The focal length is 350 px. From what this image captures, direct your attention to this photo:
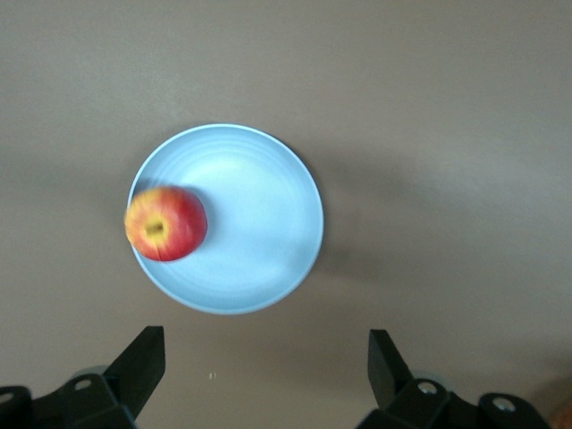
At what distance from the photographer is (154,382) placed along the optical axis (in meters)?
0.14

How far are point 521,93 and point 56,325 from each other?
0.57m

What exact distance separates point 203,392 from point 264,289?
16.4cm

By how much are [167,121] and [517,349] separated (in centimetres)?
49.3

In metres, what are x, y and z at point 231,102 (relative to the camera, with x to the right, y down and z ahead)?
(-0.057, -0.117, 0.348)

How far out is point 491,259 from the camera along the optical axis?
1.311 ft

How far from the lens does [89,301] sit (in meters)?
0.39

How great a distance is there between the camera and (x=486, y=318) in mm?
417

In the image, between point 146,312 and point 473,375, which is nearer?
point 146,312

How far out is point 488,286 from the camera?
0.41m

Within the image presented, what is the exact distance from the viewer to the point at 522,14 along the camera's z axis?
0.34 metres

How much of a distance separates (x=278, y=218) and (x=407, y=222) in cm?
14.3

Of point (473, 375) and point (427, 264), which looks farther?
point (473, 375)

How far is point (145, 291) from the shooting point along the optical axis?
39.3 centimetres

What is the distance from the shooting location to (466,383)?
1.438ft

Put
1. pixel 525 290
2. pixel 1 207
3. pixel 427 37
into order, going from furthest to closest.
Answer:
pixel 525 290, pixel 1 207, pixel 427 37

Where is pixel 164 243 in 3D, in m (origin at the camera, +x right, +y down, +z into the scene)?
(-0.117, 0.024, 0.323)
